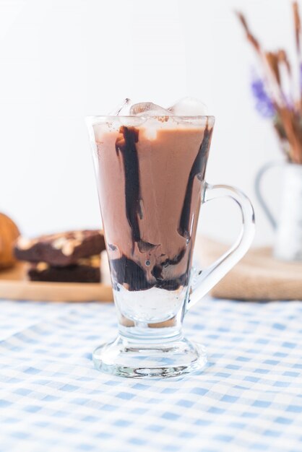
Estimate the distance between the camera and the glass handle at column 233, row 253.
62.3 centimetres.

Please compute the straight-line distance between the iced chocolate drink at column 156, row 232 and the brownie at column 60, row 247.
24.2 centimetres.

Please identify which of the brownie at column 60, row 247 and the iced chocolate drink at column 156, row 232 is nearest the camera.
The iced chocolate drink.

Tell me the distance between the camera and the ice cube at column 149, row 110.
57.8 centimetres.

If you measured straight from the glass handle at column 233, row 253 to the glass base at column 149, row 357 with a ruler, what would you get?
7.9 centimetres.

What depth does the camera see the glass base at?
60.3 centimetres.

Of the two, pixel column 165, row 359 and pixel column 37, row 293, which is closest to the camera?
Pixel column 165, row 359.

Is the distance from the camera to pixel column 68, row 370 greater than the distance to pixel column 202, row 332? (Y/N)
N.

